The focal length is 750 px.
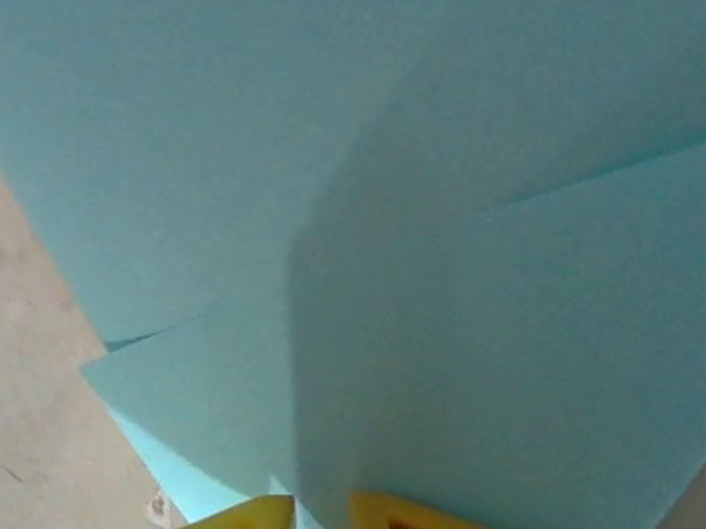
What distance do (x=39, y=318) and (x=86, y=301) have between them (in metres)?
0.01

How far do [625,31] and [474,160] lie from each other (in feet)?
0.05

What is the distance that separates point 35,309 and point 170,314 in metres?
0.03

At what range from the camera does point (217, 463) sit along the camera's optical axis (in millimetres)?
103

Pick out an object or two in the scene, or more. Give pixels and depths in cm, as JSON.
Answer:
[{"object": "paper", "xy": [472, 177], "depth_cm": 6.8}]

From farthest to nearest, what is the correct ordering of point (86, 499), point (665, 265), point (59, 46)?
1. point (86, 499)
2. point (59, 46)
3. point (665, 265)

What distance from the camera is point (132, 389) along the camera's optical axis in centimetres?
10.7

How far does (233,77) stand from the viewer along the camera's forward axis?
3.02 inches

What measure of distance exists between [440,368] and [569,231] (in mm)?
21

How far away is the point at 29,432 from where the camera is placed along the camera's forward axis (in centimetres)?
12.9

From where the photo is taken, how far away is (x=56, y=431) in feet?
0.41

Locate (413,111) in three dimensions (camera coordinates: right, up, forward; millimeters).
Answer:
(5, 14, 68)

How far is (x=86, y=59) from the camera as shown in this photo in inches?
3.40

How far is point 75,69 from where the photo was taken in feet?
0.29

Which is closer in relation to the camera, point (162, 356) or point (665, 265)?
point (665, 265)

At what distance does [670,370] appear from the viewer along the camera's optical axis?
0.216 ft

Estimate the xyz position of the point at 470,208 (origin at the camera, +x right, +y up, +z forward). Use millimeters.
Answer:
(11, 5, 69)

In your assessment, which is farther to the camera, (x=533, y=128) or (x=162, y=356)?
(x=162, y=356)
